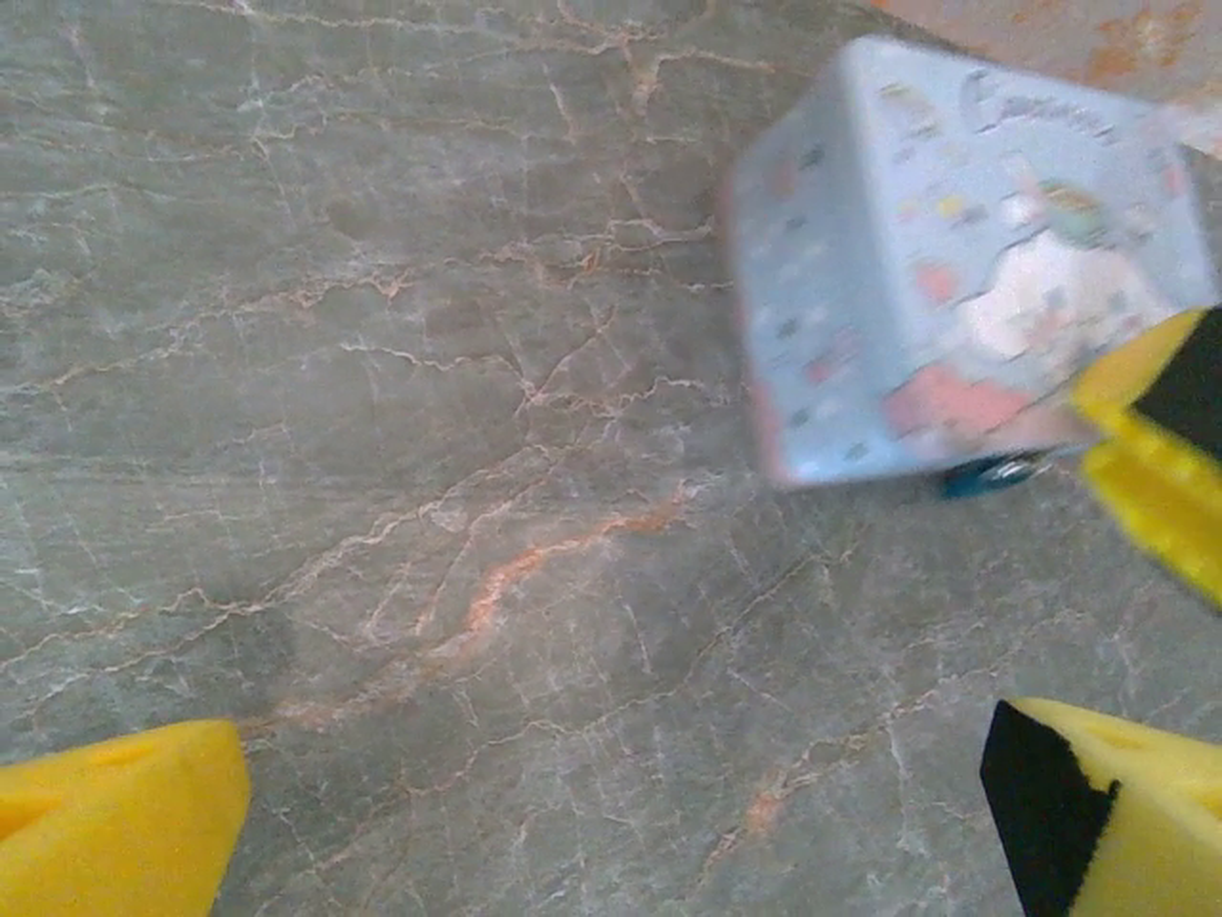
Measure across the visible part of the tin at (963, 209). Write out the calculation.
True span ≈ 12.7 cm
Edge pixels: (940, 53), (1000, 453)
Apparent span = √((1000 - 940)² + (453 - 53)²) = 404 px
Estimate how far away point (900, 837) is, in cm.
26.1
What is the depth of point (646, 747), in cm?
22.7
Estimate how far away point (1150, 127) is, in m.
0.281
